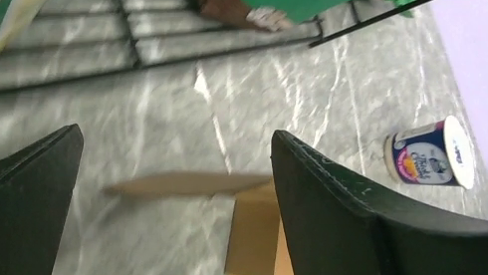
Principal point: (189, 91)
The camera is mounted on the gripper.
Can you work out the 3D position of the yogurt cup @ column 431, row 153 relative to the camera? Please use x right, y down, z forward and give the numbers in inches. (9.3, 2.4, 14.8)
